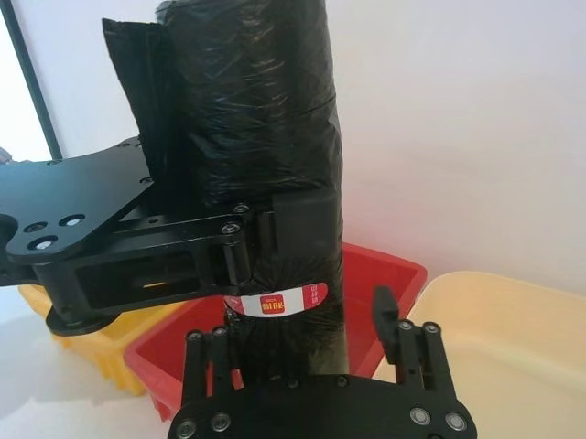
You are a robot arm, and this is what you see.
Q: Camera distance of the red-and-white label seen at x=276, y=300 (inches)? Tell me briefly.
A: Along the camera's viewing axis, the red-and-white label seen at x=276, y=300 is 4.5 in out.
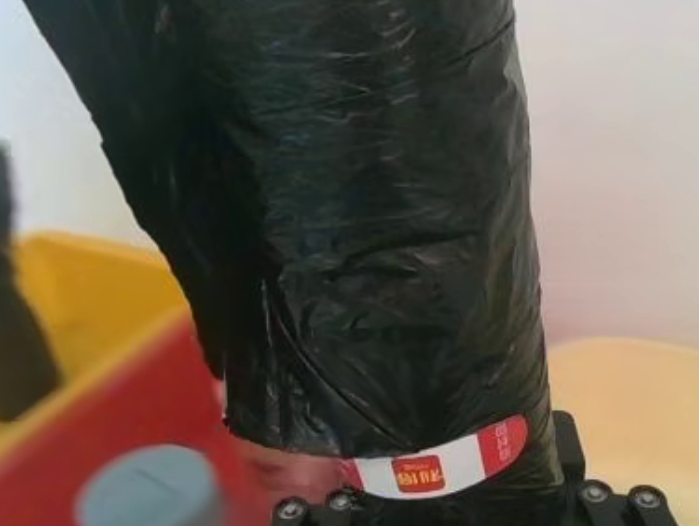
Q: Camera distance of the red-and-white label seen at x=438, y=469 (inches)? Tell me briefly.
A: Along the camera's viewing axis, the red-and-white label seen at x=438, y=469 is 4.6 in out.
